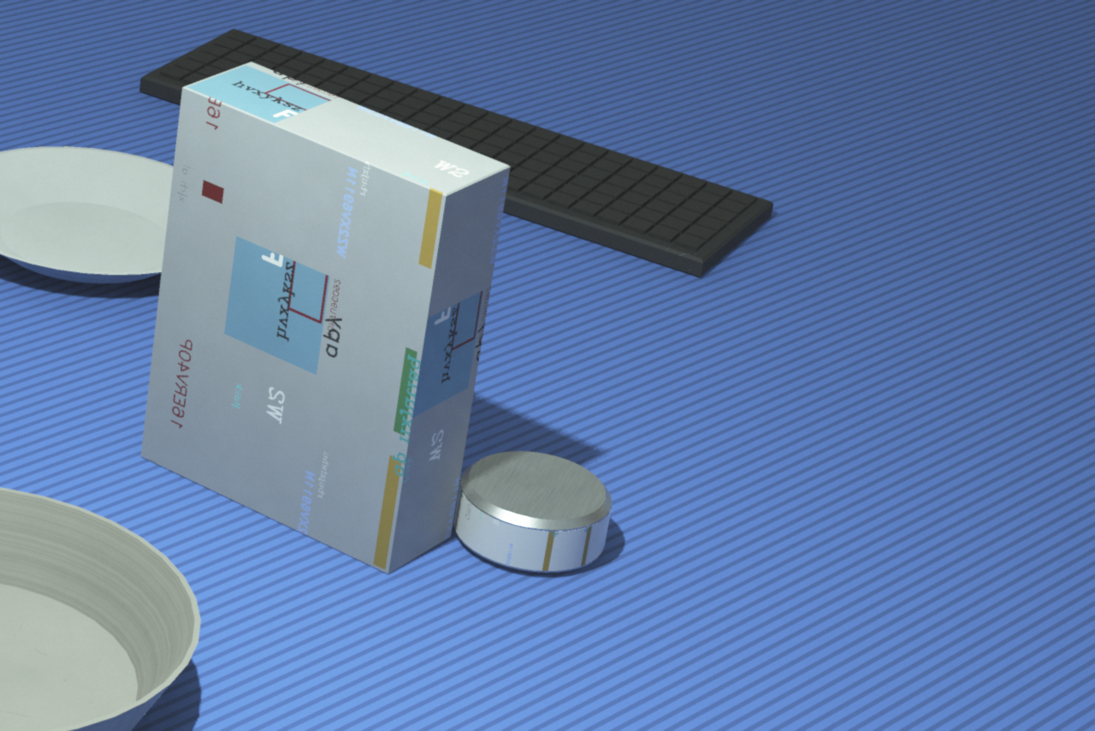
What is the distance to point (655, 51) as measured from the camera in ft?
8.49

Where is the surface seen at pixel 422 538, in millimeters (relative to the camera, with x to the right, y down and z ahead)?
(-69, 95, 1828)

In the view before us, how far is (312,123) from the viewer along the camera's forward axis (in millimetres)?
1767

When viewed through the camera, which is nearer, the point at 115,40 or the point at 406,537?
the point at 406,537

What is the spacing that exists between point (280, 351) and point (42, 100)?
22.89 inches

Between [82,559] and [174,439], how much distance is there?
156 millimetres

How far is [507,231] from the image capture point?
2241 millimetres

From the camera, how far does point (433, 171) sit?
1734 millimetres

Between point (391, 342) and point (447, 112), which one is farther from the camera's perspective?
point (447, 112)

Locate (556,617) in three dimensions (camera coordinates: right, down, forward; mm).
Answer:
(5, 135, 1797)

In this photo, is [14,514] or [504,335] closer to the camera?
[14,514]

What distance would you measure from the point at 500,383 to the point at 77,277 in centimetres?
26.9

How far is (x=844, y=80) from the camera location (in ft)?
8.51

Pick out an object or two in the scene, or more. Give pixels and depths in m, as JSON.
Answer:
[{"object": "can", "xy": [532, 513], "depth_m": 1.823}, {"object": "keyboard", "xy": [536, 157], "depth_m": 2.319}]

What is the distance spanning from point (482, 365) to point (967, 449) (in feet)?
0.99

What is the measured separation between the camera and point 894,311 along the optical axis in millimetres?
2222

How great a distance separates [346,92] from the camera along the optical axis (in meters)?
2.37

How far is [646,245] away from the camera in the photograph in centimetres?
222.7
